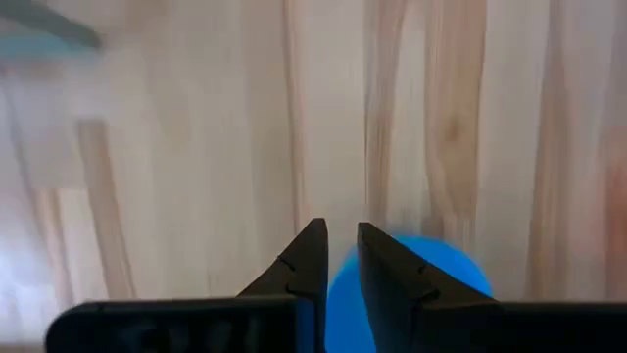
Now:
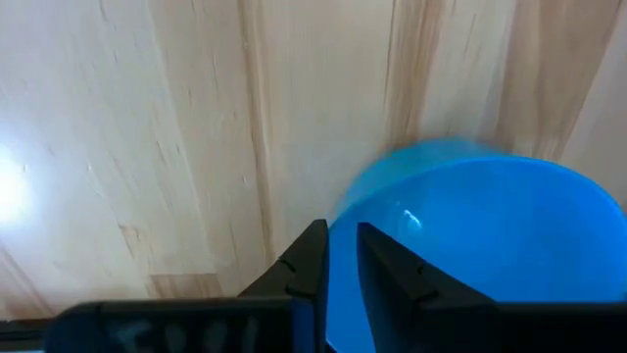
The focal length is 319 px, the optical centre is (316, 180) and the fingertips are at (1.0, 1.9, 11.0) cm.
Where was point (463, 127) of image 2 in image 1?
[411, 222]
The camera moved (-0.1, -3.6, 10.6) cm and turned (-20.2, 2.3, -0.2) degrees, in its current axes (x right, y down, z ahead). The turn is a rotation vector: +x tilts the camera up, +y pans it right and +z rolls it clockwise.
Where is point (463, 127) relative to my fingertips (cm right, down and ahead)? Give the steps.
In image 1: (411, 222)
Lens distortion: small
Corrected for the turn = (411, 222) rotated by (20.2, -2.3, 0.2) degrees = (399, 109)
Shift in x = 399 - 463 = -64 px
Pixels from centre = 399 - 316 = 83 px
Depth = (focal length * move right - pixels from centre * move ahead) / shift = (319 * (-0.1) - 83 * 10.6) / (-64) = (-31.9 - 879.8) / (-64) = -911.7 / (-64) = 14.2 cm
Right of the camera = (x - centre x) * depth / focal length = (463 - 316) * 14.2 / 319 = 6.5 cm
Down from the camera = (y - centre y) * depth / focal length = (127 - 180) * 14.2 / 319 = -2.4 cm
Offset = (right, down, depth) - fingertips = (6.5, -2.4, 14.2) - (1.0, 1.9, 11.0) = (5.5, -4.3, 3.2) cm
Would the fingertips close on that exact spot? no
